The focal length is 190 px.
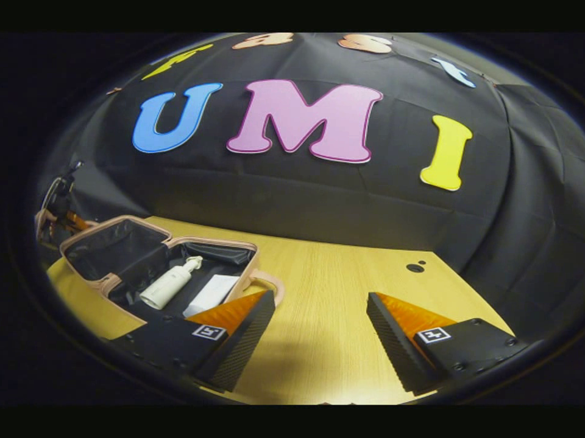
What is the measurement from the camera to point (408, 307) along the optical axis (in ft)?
0.306

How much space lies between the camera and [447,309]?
24.8cm

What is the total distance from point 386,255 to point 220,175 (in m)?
0.586

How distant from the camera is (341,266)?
450 millimetres

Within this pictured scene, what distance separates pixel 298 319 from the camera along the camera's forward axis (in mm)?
265

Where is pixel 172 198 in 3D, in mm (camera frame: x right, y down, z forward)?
(-470, -103, 583)

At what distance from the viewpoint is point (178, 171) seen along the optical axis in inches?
20.49

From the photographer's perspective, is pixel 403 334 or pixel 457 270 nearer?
pixel 403 334

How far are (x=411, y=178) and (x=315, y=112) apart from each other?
337 millimetres

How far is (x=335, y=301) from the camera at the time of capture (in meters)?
0.316

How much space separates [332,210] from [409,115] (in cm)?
41.1

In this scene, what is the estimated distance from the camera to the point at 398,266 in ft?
1.486

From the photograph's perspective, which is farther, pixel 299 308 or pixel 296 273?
pixel 296 273

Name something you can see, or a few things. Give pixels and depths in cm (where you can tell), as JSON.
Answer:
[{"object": "suitcase", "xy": [113, 283]}, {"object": "table", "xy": [325, 291], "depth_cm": 34.7}]

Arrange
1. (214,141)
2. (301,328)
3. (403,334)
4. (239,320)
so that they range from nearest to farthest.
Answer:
(403,334)
(239,320)
(301,328)
(214,141)

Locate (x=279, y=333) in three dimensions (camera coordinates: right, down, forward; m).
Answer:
(-0.028, 0.197, 0.231)

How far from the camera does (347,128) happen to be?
39.8 cm

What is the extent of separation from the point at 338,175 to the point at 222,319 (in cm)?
45.6
